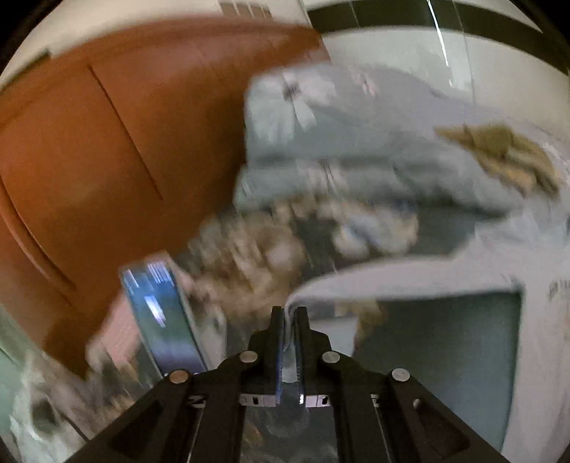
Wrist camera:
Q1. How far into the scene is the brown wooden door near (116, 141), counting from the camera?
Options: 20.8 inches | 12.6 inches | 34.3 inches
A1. 12.6 inches

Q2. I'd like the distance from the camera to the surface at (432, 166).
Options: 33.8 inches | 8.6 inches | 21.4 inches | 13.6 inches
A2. 13.6 inches

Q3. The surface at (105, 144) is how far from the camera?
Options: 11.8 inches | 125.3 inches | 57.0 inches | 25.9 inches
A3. 11.8 inches

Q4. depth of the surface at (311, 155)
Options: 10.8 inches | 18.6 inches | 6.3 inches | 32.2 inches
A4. 18.6 inches

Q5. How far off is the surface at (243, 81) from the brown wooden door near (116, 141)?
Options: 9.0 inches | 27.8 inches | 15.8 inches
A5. 15.8 inches

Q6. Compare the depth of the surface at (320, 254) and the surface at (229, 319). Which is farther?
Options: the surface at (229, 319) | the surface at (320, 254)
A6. the surface at (320, 254)

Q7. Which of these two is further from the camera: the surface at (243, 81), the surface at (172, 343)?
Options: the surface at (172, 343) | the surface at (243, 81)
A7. the surface at (243, 81)

